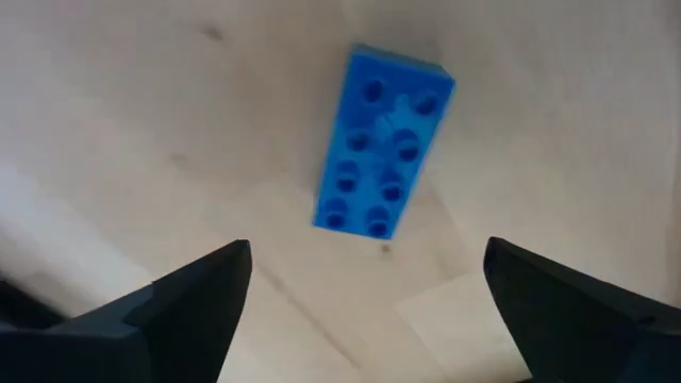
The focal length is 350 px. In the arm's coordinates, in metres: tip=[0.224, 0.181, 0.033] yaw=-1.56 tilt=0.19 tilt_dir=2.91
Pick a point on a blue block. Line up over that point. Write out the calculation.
Blue block: at (383, 138)
Where the gripper would land: (372, 204)
Offset right in the picture ≈ 0.002 m
Offset up in the picture ≈ 0.029 m
Picture right, in the arm's axes = (cos(yaw), sin(yaw)) = (cos(-1.56), sin(-1.56)) = (0.011, -1.000)
Picture up, in the arm's axes = (-sin(yaw), cos(yaw)) = (1.000, 0.011)
Move = offset right × picture right + offset up × picture up = 0.002 × (0.011, -1.000) + 0.029 × (1.000, 0.011) = (0.029, -0.002) m
Goal = tip + move = (0.224, 0.181) + (0.029, -0.002) = (0.253, 0.179) m
Length of the move = √(0.029² + (-0.002)²) = 0.029 m
Already lined up (within 0.02 m)? 0.029 ≥ 0.02, so no
